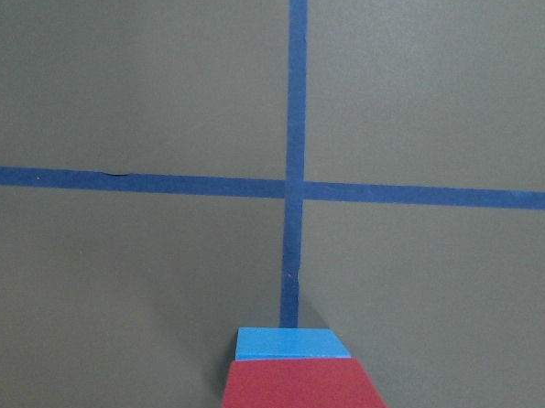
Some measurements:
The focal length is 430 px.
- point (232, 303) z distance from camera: 22.9 cm.
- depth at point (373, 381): 23.1 cm.
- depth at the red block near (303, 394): 14.1 cm.
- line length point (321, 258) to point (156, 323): 9.6 cm.
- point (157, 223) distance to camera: 22.9 cm.
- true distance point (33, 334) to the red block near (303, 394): 16.0 cm.
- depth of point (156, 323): 22.7 cm.
